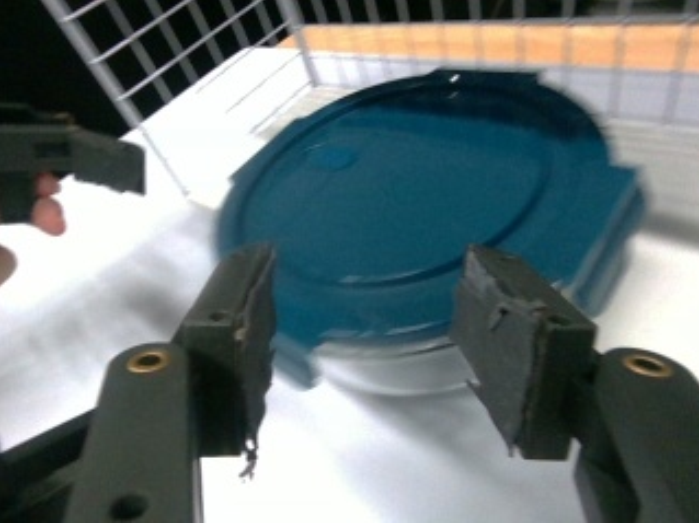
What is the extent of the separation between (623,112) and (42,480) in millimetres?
307

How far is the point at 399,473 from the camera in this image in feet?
0.618

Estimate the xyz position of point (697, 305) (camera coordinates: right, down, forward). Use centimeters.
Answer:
(13.0, 1.6, 18.6)

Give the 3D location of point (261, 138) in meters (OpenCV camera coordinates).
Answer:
(-0.070, -0.098, 0.378)

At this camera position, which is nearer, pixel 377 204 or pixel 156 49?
pixel 377 204

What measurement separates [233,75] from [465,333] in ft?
1.626

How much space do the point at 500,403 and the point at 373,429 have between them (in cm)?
13.0

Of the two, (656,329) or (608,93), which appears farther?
(608,93)

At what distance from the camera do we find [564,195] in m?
0.160

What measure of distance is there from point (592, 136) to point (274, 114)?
0.936 ft

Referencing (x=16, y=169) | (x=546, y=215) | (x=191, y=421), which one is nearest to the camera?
(x=191, y=421)

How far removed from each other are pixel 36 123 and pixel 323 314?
0.185m

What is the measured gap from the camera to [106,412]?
2.30 inches

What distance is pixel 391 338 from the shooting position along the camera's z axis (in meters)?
0.129

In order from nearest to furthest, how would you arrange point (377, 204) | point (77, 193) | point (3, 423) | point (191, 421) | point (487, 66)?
point (191, 421) < point (377, 204) < point (3, 423) < point (487, 66) < point (77, 193)

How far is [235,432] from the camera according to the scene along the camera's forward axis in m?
0.076

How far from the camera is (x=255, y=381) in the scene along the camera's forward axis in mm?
81

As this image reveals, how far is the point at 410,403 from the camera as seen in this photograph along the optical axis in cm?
20.6

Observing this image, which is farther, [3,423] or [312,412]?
[3,423]

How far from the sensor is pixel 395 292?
143 millimetres

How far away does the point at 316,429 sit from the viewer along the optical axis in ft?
0.690

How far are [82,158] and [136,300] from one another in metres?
0.117

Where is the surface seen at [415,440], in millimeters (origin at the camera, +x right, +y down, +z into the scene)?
(26, 73, 195)
